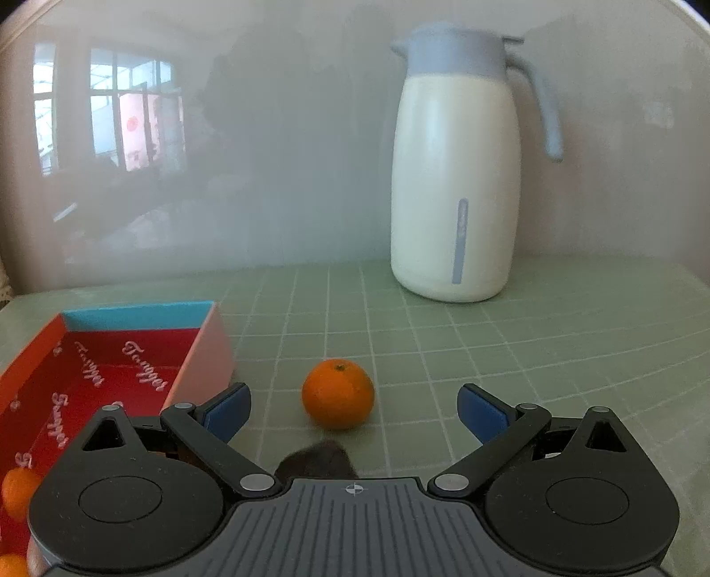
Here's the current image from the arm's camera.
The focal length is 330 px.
Now find how far pixel (179, 297) is from the red box at (111, 368). Answer: 137 millimetres
What's the 3D distance the cream carafe at (457, 177) to pixel (128, 215)? Answer: 424 millimetres
Which of these two is further from the camera: the mandarin at (338, 394), the red box at (111, 368)? Answer: The red box
Which is nearer to the camera, would you say: pixel (179, 297) or the cream carafe at (457, 177)? Answer: The cream carafe at (457, 177)
What depth would a depth sensor at the camera report for pixel (128, 215)? Answer: 378 millimetres
Does the gap between the lens and pixel (210, 47) exceed 100 millimetres? Answer: Yes
Between pixel (305, 422) and pixel (321, 61), which is at greater depth? Answer: Pixel (321, 61)
Tell me how much more distant pixel (273, 334) is than pixel (282, 459). Answer: 107 millimetres
